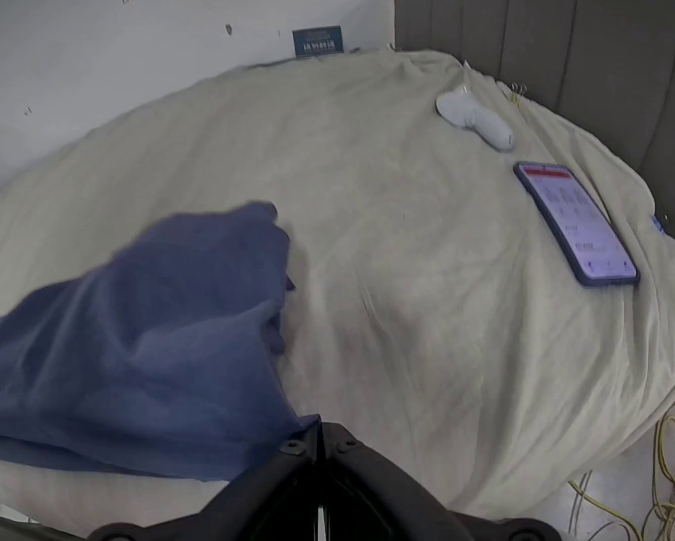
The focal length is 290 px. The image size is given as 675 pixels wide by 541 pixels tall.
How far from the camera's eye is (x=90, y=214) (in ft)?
0.949

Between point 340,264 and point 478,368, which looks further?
point 340,264

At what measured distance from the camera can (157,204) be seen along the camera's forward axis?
27.6 centimetres

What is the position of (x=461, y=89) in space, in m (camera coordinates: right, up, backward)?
(0.169, 0.251, -0.326)

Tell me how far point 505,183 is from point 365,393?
243mm

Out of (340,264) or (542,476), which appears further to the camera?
(340,264)

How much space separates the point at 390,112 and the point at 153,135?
42.5 centimetres

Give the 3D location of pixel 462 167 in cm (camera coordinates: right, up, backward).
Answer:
(12.8, 10.8, -27.0)

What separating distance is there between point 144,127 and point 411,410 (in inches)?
28.09

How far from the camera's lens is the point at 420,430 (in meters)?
0.132

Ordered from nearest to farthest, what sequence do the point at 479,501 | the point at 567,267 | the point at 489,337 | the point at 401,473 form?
the point at 401,473 → the point at 479,501 → the point at 489,337 → the point at 567,267

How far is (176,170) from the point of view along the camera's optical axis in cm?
31.9

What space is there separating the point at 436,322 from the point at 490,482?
0.329 feet

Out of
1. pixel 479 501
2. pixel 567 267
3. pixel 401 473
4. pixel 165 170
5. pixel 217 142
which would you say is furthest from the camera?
pixel 217 142

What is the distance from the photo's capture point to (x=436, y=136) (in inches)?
12.28

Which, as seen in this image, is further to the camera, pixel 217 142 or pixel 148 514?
pixel 217 142

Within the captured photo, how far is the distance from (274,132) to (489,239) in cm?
28.6

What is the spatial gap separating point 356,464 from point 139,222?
30.9 cm

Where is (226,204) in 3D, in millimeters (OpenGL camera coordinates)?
(-105, 65, -259)

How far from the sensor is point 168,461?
129mm

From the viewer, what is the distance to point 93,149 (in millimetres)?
500

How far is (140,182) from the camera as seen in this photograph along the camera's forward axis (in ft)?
1.036

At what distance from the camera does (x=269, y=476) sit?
6.2 centimetres
